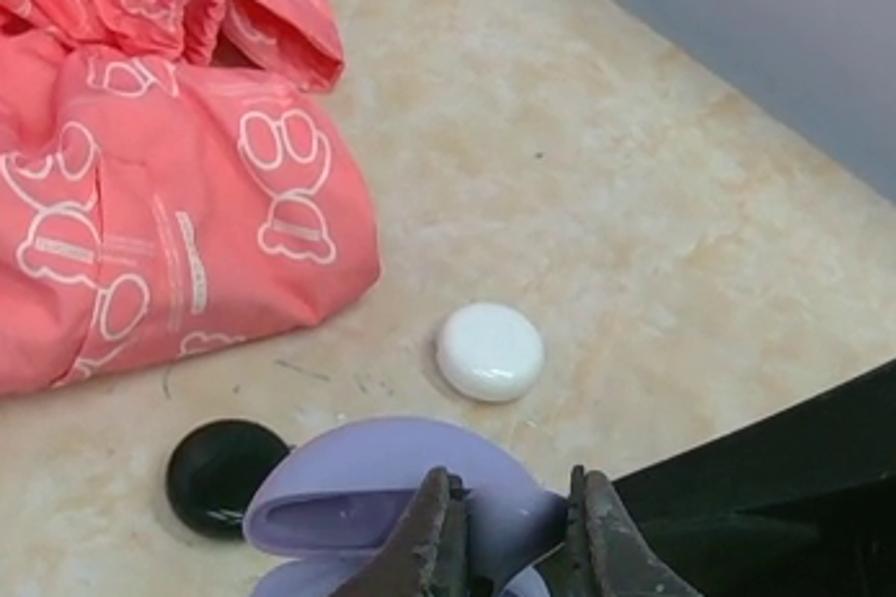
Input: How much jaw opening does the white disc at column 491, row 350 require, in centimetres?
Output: That'd be about 5 cm.
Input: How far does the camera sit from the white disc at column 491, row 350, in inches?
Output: About 18 in from the camera.
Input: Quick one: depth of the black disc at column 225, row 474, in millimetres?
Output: The black disc at column 225, row 474 sits about 376 mm away.
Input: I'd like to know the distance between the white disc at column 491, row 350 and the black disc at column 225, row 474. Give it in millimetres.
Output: Estimated: 129 mm.
